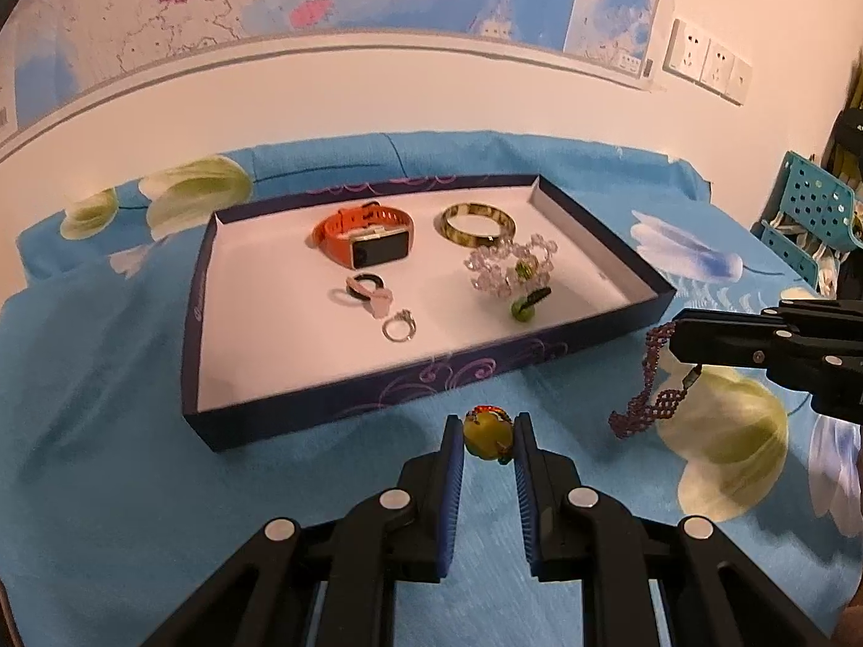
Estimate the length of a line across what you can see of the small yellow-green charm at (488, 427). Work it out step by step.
Real size ≈ 1.9 cm
Edges: (488, 405), (488, 460)
Size in the image = 460 - 405 = 55 px
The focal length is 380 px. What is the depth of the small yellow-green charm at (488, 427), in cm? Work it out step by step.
Distance = focal length * real size / size in the image = 380 * 1.9 / 55 = 13.1 cm
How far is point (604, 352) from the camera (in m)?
0.233
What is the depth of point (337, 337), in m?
0.202
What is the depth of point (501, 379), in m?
0.204
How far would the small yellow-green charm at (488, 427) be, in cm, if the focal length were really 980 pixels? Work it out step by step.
Distance = focal length * real size / size in the image = 980 * 1.9 / 55 = 33.9 cm
